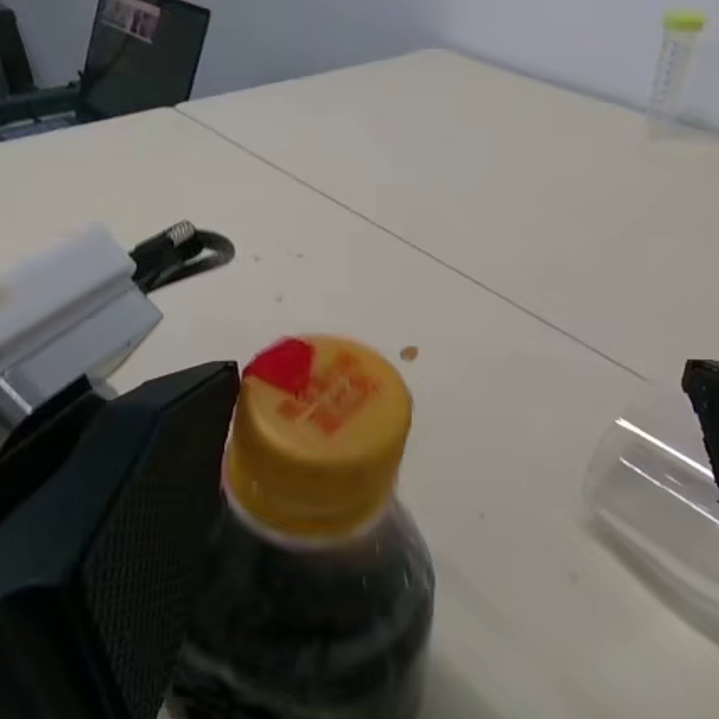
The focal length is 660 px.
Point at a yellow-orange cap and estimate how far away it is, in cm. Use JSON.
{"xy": [314, 449], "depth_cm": 9.8}
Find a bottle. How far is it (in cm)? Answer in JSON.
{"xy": [314, 508], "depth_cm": 10.2}
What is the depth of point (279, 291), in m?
0.423
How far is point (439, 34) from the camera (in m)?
0.851
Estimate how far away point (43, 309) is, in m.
0.124
